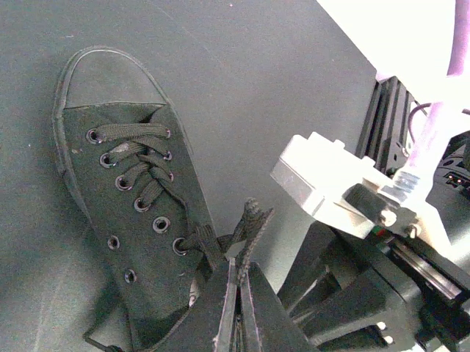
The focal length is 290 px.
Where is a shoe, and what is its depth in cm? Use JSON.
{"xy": [126, 168], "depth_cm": 16.7}
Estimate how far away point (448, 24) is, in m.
0.51
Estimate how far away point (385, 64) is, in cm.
58.5
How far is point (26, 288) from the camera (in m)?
0.16
